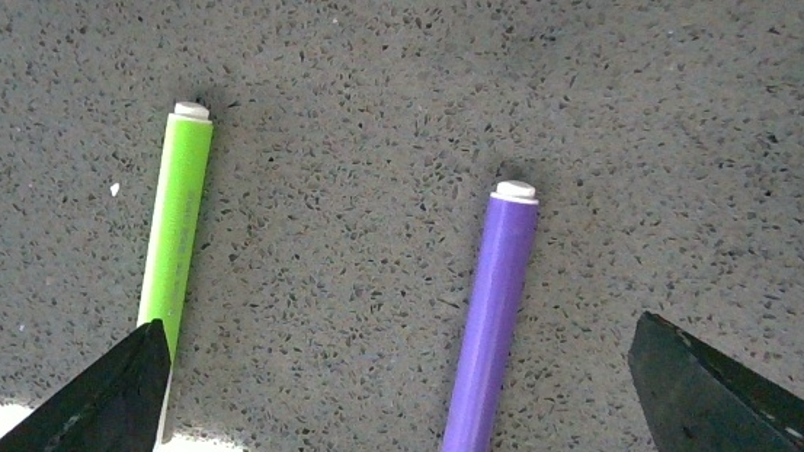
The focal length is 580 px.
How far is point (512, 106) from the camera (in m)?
0.188
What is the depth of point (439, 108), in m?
0.191
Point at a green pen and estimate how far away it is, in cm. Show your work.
Position in the image: (175, 239)
Endpoints: (151, 229), (194, 236)
Size in pixels = √((194 − 151)² + (236 − 229)²) = 44 px
Physical size ≈ 1.4 cm
Depth = focal length × physical size ÷ size in pixels = 580 × 1.4 ÷ 44 = 18.5 cm
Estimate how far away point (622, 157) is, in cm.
18.4
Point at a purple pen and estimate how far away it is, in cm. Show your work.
Position in the image: (487, 362)
Endpoints: (458, 365), (504, 374)
Size in pixels = √((504 − 458)² + (374 − 365)²) = 47 px
Physical size ≈ 1.5 cm
Depth = focal length × physical size ÷ size in pixels = 580 × 1.5 ÷ 47 = 18.5 cm
